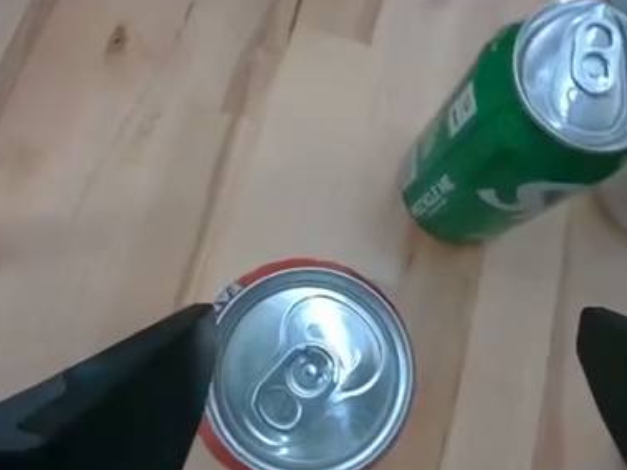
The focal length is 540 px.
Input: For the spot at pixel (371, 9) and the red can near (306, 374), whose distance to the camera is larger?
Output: the spot at pixel (371, 9)
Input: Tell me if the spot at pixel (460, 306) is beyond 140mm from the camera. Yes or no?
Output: yes
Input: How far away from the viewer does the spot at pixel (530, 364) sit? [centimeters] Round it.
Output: roughly 27cm
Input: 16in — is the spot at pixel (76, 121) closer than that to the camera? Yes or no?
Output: yes
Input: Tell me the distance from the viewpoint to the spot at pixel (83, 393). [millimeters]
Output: roughly 70mm
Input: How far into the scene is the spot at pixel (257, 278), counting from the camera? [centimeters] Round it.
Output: roughly 14cm
